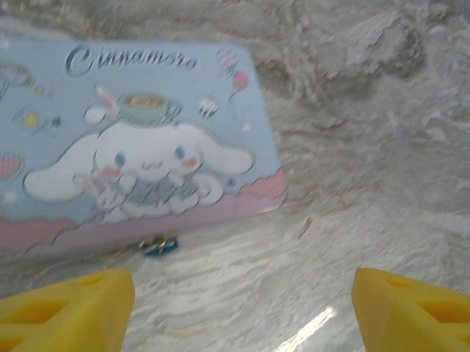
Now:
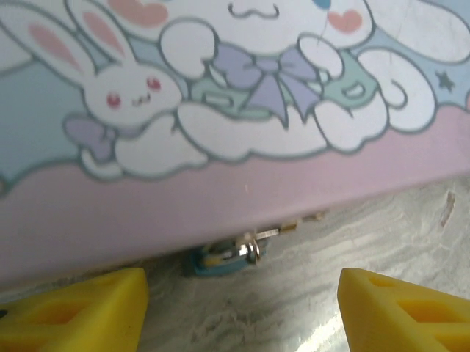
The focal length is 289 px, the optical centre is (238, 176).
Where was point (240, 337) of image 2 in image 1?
[167, 290]
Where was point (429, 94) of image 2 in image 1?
[221, 188]
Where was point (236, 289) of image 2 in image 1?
[167, 267]
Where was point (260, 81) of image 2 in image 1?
[150, 191]
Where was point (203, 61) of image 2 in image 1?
[131, 187]
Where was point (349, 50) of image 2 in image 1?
[188, 175]
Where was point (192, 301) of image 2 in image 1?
[144, 271]
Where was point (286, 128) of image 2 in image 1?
[156, 207]
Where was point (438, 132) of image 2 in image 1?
[221, 204]
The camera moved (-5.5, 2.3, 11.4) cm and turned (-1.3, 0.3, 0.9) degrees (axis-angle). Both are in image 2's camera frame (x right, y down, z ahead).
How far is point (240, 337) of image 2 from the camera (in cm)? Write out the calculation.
In image 1: (167, 290)
Lens distortion: small
Corrected for the turn = (167, 290) rotated by (1.3, -0.3, -0.9) degrees = (168, 284)
Shift in x = 168 − 240 = -72 px
Pixels from centre = 168 − 238 = -70 px
Depth = (focal length × move right − pixels from centre × move ahead) ÷ shift = (289 × (-5.5) − (-70) × 11.4) ÷ (-72) = (-1589.5 − (-798)) ÷ (-72) = -791.5 ÷ (-72) = 11.0 cm
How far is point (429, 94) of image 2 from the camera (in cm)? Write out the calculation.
In image 1: (221, 188)
Lens distortion: small
Corrected for the turn = (221, 188) rotated by (1.3, -0.3, -0.9) degrees = (220, 182)
Shift in x = 220 − 429 = -209 px
Pixels from centre = 220 − 238 = -18 px
Depth = (focal length × move right − pixels from centre × move ahead) ÷ shift = (289 × (-5.5) − (-18) × 11.4) ÷ (-209) = (-1589.5 − (-205.2)) ÷ (-209) = -1384.3 ÷ (-209) = 6.6 cm
